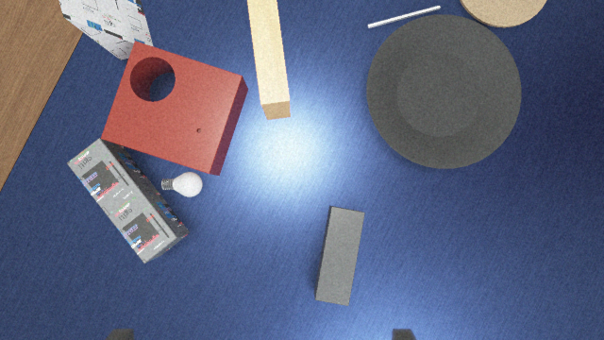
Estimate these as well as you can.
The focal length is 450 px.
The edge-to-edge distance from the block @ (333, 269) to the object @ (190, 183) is 0.133 m.
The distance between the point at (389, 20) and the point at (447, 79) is 0.089 m.
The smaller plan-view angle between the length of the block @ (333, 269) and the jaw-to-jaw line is 80 deg.
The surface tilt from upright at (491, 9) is 90 deg.
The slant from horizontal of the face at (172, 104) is 0 deg.
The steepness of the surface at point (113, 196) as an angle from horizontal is 0 deg.
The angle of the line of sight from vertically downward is 3 deg.
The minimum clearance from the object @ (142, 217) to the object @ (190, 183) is 0.008 m.
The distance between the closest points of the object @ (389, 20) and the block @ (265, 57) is 0.095 m.
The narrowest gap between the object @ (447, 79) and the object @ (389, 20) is 0.020 m.
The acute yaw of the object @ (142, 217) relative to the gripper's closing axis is 51 deg.
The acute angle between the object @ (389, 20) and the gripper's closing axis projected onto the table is 16 deg.
